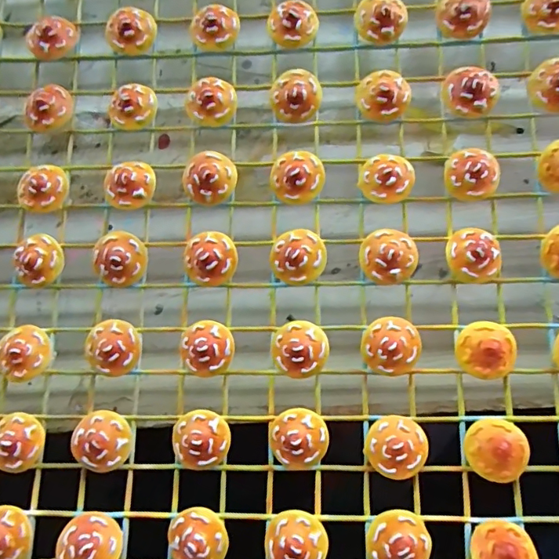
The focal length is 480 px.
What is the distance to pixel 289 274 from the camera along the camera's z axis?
0.575ft

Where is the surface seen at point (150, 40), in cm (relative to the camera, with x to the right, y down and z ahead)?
(-5.2, -9.6, 19.6)

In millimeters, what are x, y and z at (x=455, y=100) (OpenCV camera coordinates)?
(66, -67, 183)

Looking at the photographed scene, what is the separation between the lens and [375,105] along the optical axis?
0.606 feet

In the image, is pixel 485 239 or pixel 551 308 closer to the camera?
pixel 485 239

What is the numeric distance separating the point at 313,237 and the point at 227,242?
3.1 centimetres

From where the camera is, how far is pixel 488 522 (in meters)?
0.155

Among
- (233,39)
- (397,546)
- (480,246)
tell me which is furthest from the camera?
(233,39)

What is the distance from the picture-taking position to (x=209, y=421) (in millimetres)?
163

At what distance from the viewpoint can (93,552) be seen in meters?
0.152

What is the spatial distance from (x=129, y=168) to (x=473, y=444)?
155mm

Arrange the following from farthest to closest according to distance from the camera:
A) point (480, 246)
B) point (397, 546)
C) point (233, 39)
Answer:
point (233, 39), point (480, 246), point (397, 546)

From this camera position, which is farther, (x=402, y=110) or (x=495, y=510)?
(x=402, y=110)

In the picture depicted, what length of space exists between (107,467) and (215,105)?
137mm

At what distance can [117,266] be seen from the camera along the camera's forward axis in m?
0.174

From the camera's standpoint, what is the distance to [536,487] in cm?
16.1

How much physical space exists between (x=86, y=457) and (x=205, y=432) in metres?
0.041

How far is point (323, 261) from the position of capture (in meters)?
0.173

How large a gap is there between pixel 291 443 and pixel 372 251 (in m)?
0.072

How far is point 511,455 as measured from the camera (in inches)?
6.10

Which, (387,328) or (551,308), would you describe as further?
(551,308)

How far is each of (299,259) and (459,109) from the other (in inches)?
3.30

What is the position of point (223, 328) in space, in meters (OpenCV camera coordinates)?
(-0.020, 0.017, 0.170)
